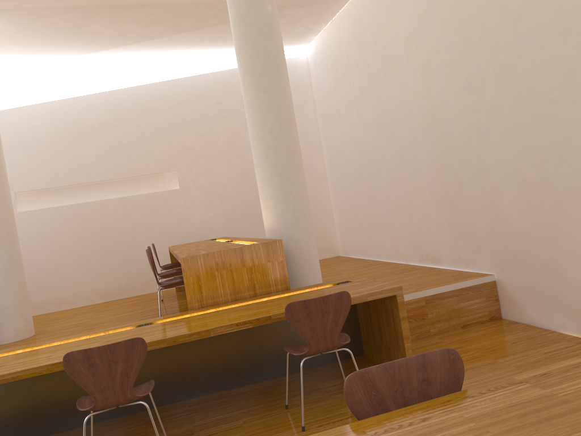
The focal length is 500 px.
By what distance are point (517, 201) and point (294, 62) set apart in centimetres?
474

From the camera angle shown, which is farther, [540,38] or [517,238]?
[517,238]

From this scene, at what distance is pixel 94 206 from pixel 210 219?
158 cm

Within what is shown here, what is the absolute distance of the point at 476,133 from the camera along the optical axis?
4.17 metres

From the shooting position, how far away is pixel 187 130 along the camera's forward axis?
7.22m

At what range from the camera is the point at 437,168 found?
4820 millimetres

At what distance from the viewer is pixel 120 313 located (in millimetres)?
5596

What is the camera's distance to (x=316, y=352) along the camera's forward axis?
9.19 ft

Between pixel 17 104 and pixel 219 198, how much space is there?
2.96 metres

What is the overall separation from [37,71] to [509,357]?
6.68 meters

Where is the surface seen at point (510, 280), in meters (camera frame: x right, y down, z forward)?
(1.78, 0.50, 4.07)

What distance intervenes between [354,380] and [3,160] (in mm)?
4852

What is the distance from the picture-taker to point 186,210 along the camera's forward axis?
7.19 m

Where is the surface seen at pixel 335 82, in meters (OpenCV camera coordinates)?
(0.61, -1.85, 6.84)

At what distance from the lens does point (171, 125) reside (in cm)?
717

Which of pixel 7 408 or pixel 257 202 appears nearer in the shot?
pixel 7 408

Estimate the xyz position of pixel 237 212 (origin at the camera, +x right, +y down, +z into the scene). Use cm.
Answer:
(-78, -9, 738)

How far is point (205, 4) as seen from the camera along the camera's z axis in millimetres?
5539

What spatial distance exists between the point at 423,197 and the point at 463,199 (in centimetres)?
68

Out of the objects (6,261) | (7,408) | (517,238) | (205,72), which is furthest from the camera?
(205,72)

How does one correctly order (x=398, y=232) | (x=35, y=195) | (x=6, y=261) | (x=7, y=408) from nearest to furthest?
(x=7, y=408)
(x=6, y=261)
(x=398, y=232)
(x=35, y=195)

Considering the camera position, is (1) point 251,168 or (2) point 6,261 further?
(1) point 251,168

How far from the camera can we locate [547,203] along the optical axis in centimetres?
355
